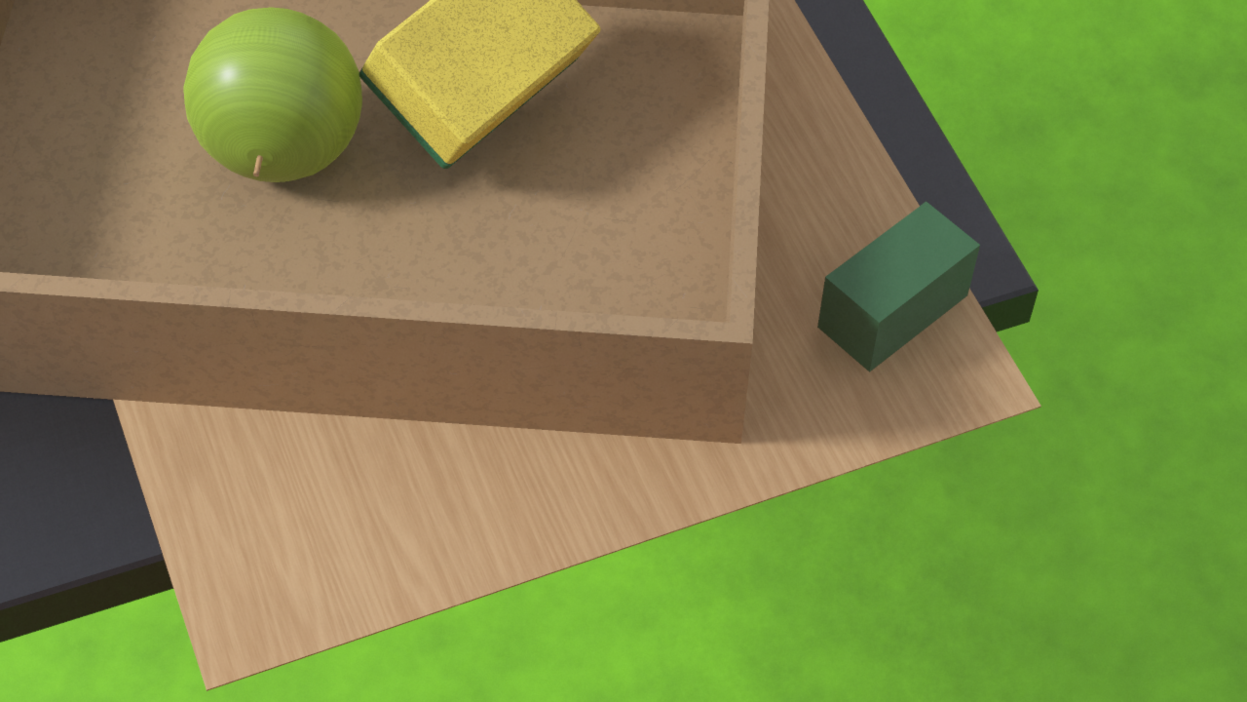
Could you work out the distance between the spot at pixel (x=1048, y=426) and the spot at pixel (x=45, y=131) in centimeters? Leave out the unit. 125.5
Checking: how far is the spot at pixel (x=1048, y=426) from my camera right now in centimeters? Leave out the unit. 208.0
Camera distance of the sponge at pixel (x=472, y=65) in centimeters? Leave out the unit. 98.3
